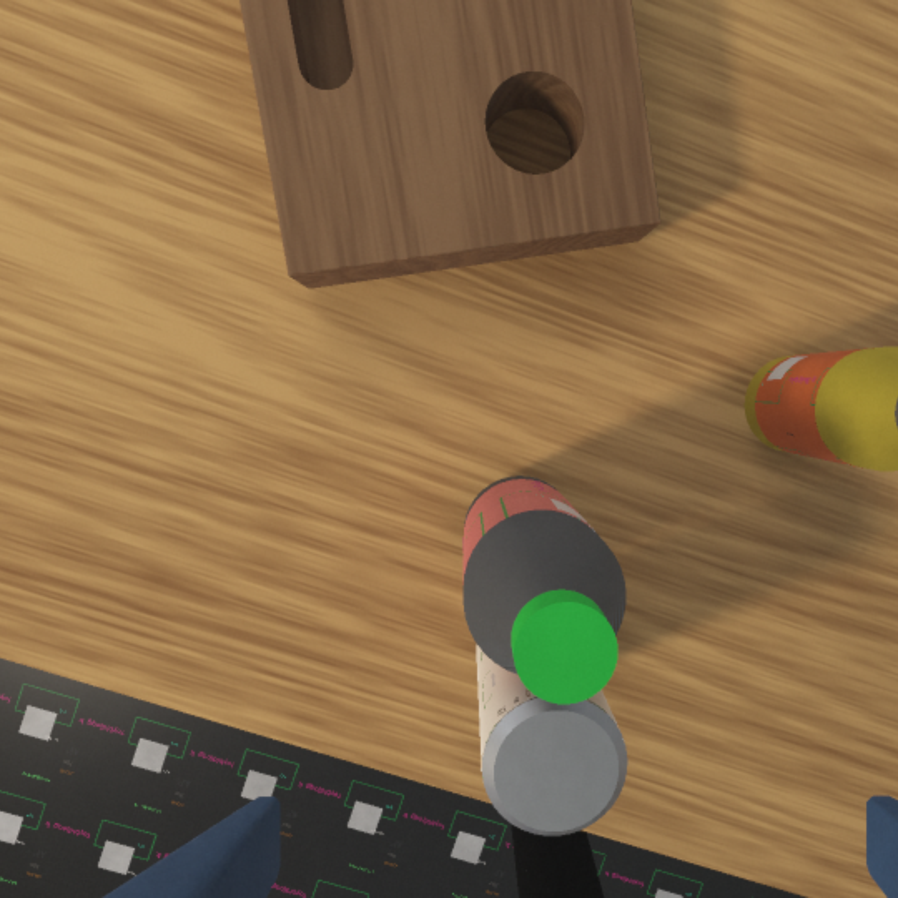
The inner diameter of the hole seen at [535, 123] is 45 millimetres.
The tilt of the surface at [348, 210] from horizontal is 0°.
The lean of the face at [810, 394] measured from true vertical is 0°.
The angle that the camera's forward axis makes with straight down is 5°.
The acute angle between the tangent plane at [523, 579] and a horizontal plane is 66°.
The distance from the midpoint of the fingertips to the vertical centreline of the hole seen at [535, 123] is 192 millimetres.
